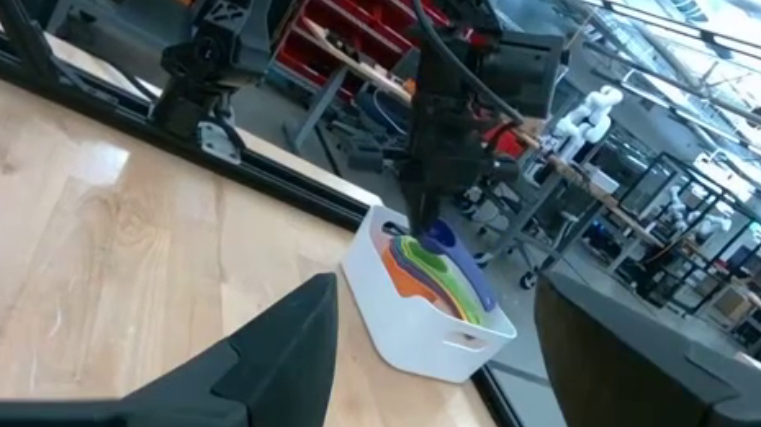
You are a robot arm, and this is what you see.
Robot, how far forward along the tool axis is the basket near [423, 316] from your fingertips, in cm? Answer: 32 centimeters.
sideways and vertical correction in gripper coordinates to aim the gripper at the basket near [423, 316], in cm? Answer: Right: 3 centimeters; down: 21 centimeters.
